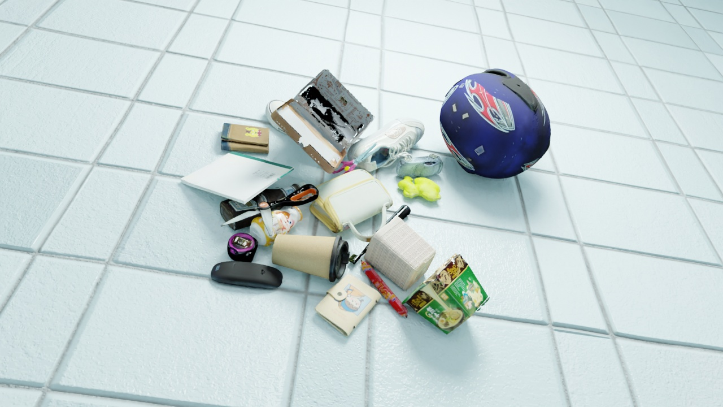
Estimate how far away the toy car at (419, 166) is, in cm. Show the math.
Edges: (396, 167), (443, 164)
Real size across the view ≈ 11.8 cm
Size in pixels = √((443 - 396)² + (167 - 164)²) = 47 px
Focal length ≈ 520 px
Depth = focal length × real size / size in pixels = 520 × 11.8 / 47 = 130.6 cm
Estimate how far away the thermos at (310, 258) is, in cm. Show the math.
Edges: (272, 256), (349, 258)
Real size across the view ≈ 15.1 cm
Size in pixels = √((349 - 272)² + (258 - 256)²) = 77 px
Depth = focal length × real size / size in pixels = 520 × 15.1 / 77 = 102.0 cm
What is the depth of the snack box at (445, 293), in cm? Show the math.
Edges: (419, 314), (470, 268)
Real size across the view ≈ 13.2 cm
Size in pixels = √((470 - 419)² + (314 - 268)²) = 69 px
Depth = focal length × real size / size in pixels = 520 × 13.2 / 69 = 99.5 cm
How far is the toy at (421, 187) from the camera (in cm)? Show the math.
Edges: (397, 184), (440, 191)
Real size across the view ≈ 10.4 cm
Size in pixels = √((440 - 397)² + (191 - 184)²) = 44 px
Depth = focal length × real size / size in pixels = 520 × 10.4 / 44 = 122.9 cm
